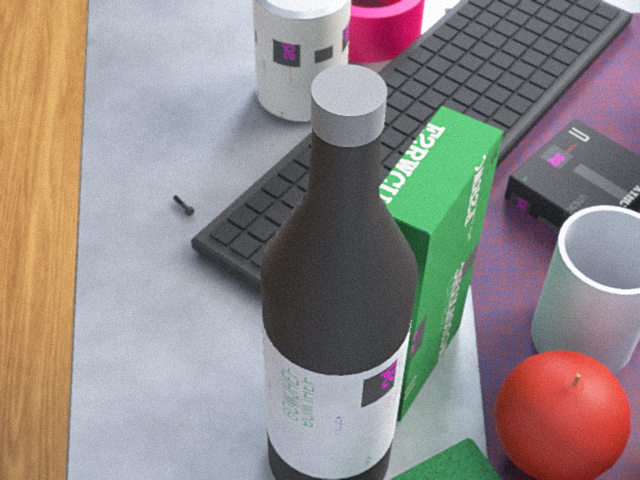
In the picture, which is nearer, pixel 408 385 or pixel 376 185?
pixel 376 185

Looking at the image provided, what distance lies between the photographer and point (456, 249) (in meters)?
0.573

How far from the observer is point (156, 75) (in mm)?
852

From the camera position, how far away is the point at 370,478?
23.46 inches

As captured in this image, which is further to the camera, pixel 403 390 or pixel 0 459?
pixel 0 459

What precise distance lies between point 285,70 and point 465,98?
149 mm

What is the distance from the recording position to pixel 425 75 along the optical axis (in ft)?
2.726

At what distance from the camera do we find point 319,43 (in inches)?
29.80

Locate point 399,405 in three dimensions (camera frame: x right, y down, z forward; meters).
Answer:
(0.050, 0.103, 0.632)

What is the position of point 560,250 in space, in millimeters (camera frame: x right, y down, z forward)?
(146, 6, 616)

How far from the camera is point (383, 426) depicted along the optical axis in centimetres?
55.5

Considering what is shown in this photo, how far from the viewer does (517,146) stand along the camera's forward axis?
31.68 inches

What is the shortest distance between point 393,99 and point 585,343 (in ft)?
0.886

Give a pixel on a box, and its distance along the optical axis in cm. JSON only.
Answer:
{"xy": [575, 177], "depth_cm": 74.9}

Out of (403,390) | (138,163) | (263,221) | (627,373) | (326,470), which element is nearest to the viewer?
(326,470)

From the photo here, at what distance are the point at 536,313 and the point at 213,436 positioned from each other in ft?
0.746

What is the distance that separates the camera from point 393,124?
2.603 ft

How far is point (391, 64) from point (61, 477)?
77.6 centimetres
